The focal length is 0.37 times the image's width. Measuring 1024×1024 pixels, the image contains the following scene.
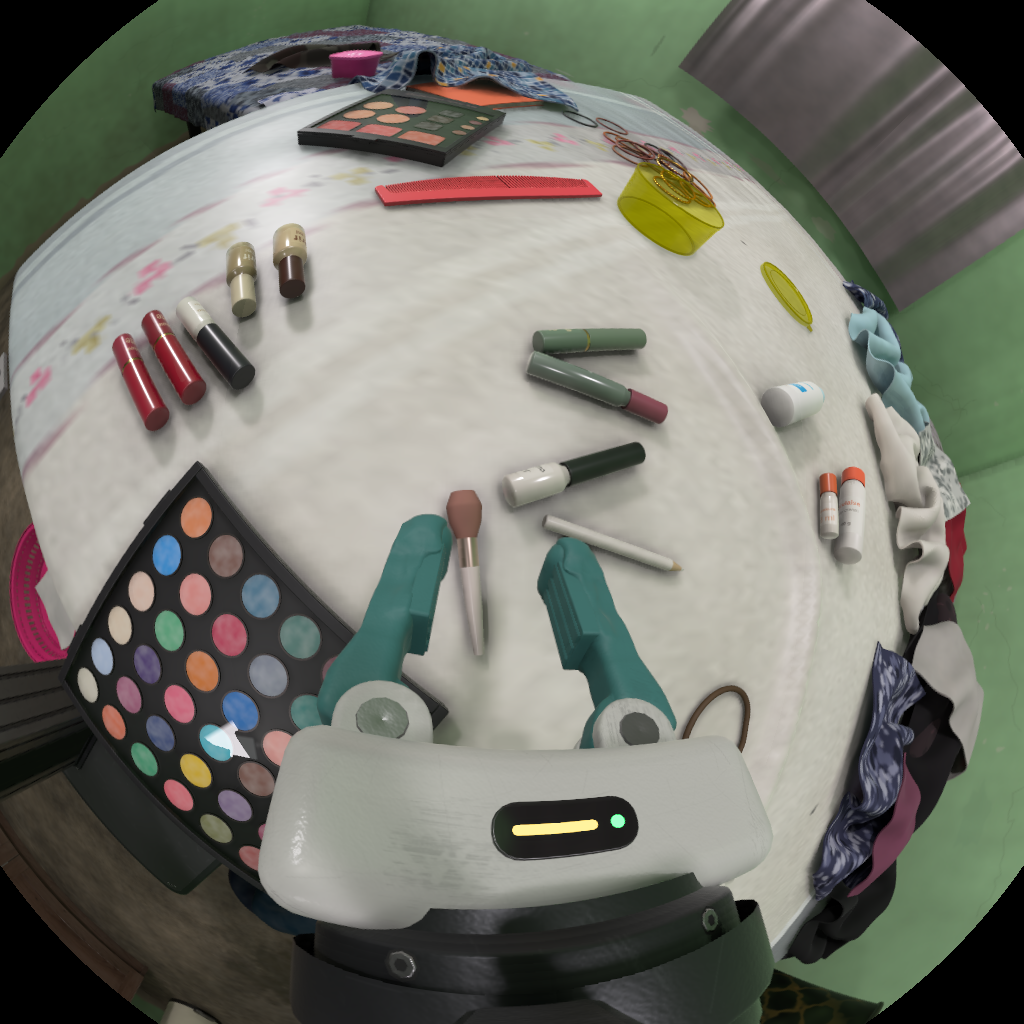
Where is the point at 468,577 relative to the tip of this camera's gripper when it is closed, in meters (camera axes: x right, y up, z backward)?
(-0.016, -0.016, -0.054)

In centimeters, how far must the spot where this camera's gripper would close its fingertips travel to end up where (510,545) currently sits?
7.5

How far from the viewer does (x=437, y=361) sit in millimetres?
207

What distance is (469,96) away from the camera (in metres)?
0.300

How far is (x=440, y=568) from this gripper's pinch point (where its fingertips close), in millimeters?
26

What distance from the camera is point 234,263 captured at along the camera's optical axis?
0.156 metres

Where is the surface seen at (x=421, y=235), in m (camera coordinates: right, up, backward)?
(-0.069, 0.211, -0.226)

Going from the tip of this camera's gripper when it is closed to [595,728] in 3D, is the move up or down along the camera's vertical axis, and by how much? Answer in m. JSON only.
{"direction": "down", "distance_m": 0.029}

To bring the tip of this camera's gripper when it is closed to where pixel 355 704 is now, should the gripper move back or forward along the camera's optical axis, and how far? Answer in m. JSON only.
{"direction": "back", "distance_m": 0.066}

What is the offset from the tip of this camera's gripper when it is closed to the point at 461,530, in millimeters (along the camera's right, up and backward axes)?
(-19, 6, -55)

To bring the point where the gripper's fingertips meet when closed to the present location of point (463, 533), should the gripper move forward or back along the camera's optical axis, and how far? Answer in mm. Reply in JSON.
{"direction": "forward", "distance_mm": 55}

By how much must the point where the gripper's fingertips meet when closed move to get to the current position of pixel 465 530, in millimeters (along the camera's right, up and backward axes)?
(-17, 6, -55)

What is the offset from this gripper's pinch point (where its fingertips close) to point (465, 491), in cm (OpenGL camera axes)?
(-1.7, 2.5, -5.7)

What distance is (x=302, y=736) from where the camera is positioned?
37 millimetres

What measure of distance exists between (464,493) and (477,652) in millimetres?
78

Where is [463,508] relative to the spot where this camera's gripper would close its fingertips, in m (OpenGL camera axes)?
(-0.018, 0.016, -0.053)

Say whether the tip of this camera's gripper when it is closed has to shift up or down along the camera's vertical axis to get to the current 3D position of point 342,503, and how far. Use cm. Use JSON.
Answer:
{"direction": "up", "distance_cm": 1.9}

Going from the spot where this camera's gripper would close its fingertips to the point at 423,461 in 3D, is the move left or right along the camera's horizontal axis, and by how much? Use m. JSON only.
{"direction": "left", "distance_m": 0.041}
